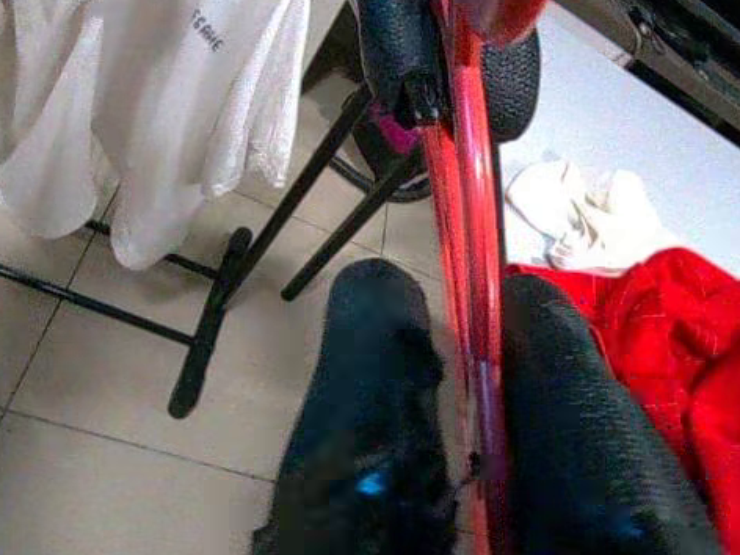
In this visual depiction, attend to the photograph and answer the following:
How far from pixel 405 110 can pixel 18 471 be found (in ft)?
3.03

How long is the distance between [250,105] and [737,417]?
47.7cm

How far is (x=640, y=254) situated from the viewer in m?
0.49

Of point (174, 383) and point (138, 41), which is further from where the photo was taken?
point (174, 383)

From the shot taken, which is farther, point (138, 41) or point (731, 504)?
point (138, 41)

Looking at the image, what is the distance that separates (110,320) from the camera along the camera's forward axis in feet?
3.21

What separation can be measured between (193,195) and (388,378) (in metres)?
0.70

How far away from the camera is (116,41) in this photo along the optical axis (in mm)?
634

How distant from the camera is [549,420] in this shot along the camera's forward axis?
6.4 centimetres

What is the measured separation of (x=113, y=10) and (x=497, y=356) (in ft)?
2.09

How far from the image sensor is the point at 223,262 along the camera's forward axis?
1.11 meters

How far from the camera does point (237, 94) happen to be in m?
0.60

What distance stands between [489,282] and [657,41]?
1.41 metres

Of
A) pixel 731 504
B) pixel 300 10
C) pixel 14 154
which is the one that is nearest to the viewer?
pixel 731 504

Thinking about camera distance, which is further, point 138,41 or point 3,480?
point 3,480

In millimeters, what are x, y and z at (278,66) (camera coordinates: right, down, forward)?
(-84, -192, 576)

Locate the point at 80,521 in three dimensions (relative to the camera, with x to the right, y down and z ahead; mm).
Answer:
(-374, 314, 860)

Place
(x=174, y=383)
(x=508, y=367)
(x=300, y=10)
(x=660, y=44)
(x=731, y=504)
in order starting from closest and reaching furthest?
(x=508, y=367) < (x=731, y=504) < (x=300, y=10) < (x=174, y=383) < (x=660, y=44)

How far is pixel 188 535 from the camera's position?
2.970 ft

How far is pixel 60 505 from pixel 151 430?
0.14 m

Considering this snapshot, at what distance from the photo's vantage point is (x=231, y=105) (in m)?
0.61

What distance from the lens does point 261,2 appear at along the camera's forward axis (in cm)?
55.6

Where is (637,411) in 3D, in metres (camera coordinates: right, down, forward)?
(0.027, 0.013, 0.063)
